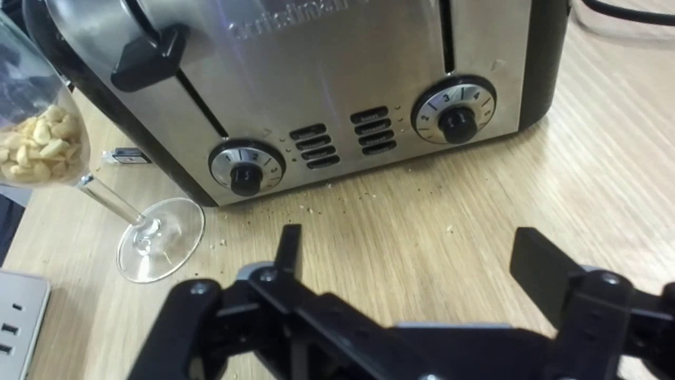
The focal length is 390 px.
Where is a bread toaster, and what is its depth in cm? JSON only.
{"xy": [327, 79], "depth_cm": 20.4}
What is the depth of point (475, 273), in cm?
22.6
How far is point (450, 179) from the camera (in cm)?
26.7
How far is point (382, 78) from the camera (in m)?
0.208
